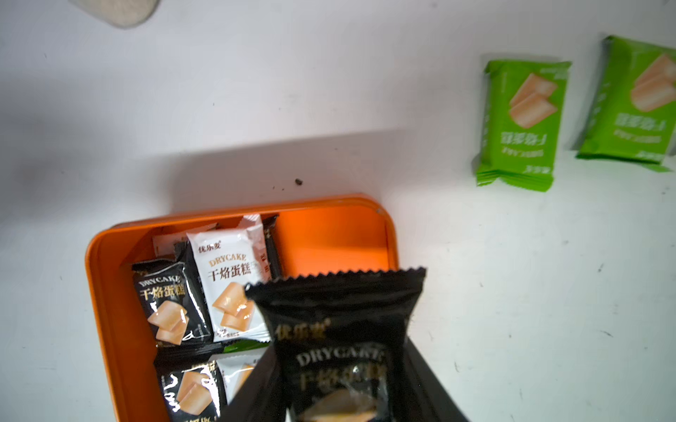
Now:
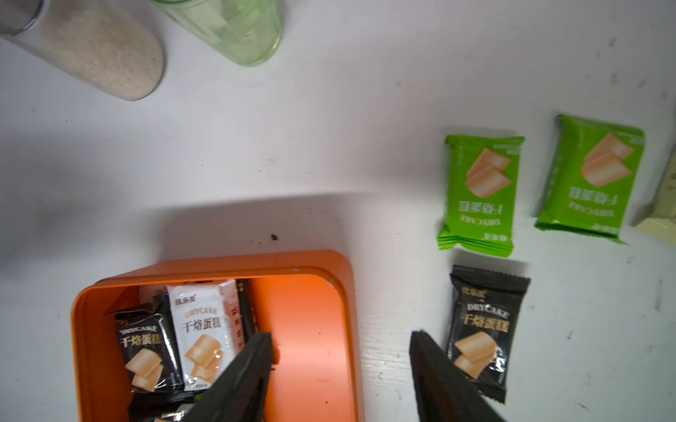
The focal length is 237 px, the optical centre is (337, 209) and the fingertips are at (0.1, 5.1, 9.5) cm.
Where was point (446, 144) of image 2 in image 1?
[486, 72]
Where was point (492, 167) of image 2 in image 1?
[537, 95]
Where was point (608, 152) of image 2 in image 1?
[659, 74]
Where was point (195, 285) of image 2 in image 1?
[220, 231]
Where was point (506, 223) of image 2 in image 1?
[549, 154]
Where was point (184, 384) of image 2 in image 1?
[213, 334]
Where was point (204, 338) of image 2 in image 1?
[233, 286]
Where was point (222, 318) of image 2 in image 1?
[252, 263]
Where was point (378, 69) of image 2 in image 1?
out of view
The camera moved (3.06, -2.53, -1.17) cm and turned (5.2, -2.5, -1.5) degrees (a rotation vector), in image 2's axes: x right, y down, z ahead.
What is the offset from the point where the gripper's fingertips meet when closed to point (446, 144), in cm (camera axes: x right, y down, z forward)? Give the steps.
Same point in image 1: (486, 72)
Lens distortion: small
Corrected for the turn = (486, 72) rotated by (-5.2, 2.5, 1.5) degrees = (497, 100)
Parallax in x = 497 - 446 = 51 px
Pixels from centre = 497 - 337 = 160 px
Depth = (focal length * move right - pixels from centre * move ahead) / parallax = (237 * 3.06 - 160 * (-1.17)) / 51 = (725.22 - (-187.2)) / 51 = 912.42 / 51 = 17.9 cm
Right of the camera ≈ 8.2 cm
Down from the camera ≈ -4.6 cm
From the fingertips = (right, down, depth) - fingertips = (8.2, -4.6, 17.9) - (0.1, 5.1, 9.5) = (8.1, -9.7, 8.4) cm
Is that point where the fingertips would close? no
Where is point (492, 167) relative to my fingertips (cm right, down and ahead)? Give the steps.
Same point in image 1: (537, 95)
Lens distortion: small
Corrected for the turn = (537, 95) rotated by (-5.2, 2.5, 1.5) degrees = (550, 122)
Parallax in x = 550 - 492 = 58 px
Pixels from centre = 550 - 337 = 213 px
Depth = (focal length * move right - pixels from centre * move ahead) / parallax = (237 * 3.06 - 213 * (-1.17)) / 58 = (725.22 - (-249.21)) / 58 = 974.43 / 58 = 16.8 cm
Right of the camera ≈ 11.0 cm
Down from the camera ≈ -2.7 cm
From the fingertips = (right, down, depth) - fingertips = (11.0, -2.7, 16.8) - (0.1, 5.1, 9.5) = (10.9, -7.8, 7.3) cm
Is that point where the fingertips would close? no
